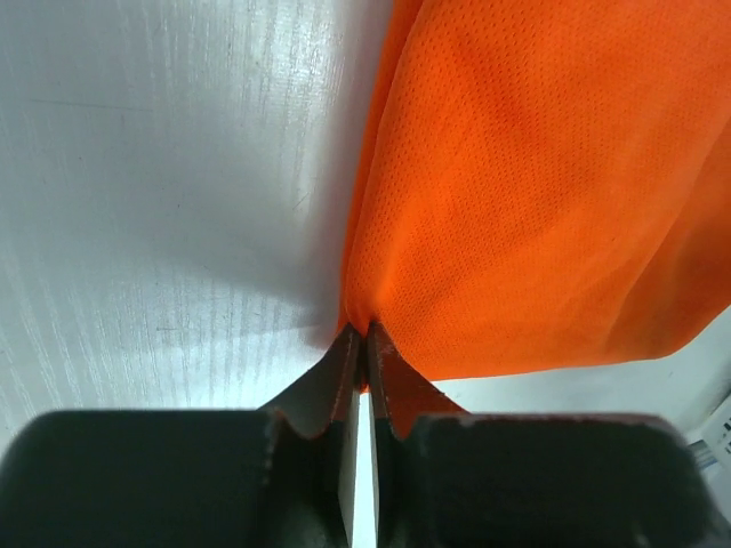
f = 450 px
Does the camera see the spot at pixel (658, 256) from a shorter distance than the orange cloth at (537, 183)? Answer yes or no. no
